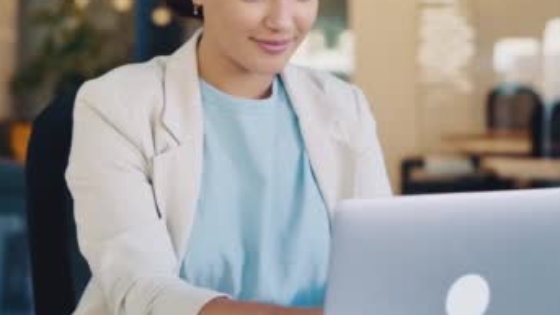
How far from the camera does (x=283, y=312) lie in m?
1.69

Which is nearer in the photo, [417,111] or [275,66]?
[275,66]

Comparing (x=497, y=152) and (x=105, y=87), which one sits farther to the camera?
(x=497, y=152)

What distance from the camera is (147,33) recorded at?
47.5 feet

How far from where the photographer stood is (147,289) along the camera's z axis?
73.2 inches

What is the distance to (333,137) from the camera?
221 cm

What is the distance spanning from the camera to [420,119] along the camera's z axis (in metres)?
12.9

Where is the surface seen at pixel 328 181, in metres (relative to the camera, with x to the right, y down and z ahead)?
(0.08, 0.04, 2.17)

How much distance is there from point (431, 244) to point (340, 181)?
728mm

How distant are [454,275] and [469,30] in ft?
37.4

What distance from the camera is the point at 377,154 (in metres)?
2.26

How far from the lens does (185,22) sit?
15.8m

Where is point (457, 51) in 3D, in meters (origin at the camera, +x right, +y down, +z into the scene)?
(1.65, -0.98, 12.77)

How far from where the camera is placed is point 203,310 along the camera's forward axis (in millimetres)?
1764

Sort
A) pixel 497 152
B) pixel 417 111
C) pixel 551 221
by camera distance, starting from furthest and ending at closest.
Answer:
pixel 417 111
pixel 497 152
pixel 551 221

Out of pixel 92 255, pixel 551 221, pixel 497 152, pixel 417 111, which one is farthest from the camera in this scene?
pixel 417 111

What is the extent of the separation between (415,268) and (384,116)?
11.4m

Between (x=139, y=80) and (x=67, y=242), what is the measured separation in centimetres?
29

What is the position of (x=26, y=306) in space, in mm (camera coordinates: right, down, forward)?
(-583, 342, 3162)

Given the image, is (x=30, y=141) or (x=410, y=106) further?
(x=410, y=106)

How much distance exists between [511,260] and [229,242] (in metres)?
0.65

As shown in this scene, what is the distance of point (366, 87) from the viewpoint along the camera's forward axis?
13.0m

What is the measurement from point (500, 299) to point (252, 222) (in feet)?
2.10
